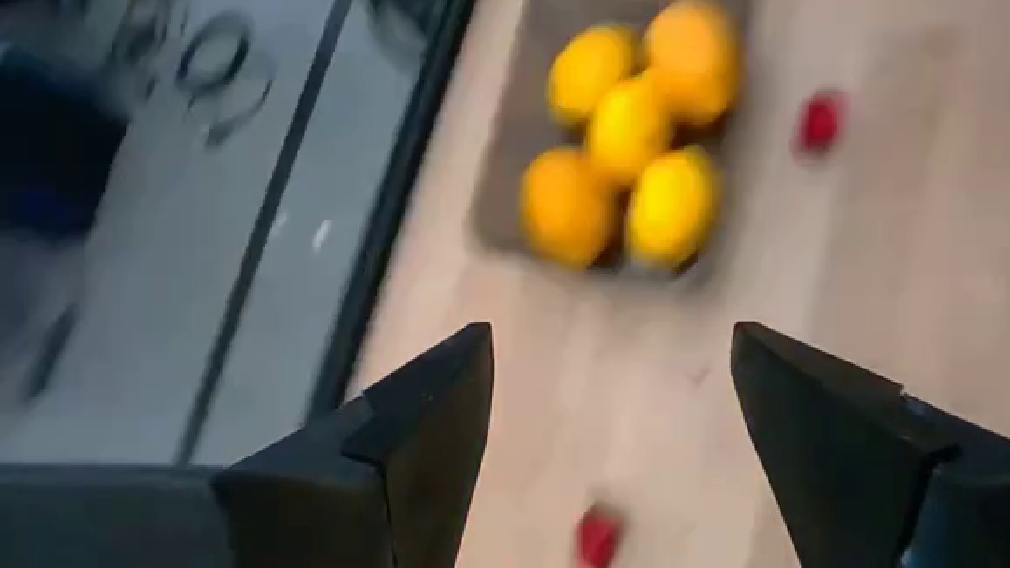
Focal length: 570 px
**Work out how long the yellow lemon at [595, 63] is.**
0.071 m

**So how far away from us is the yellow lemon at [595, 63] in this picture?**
0.358 m

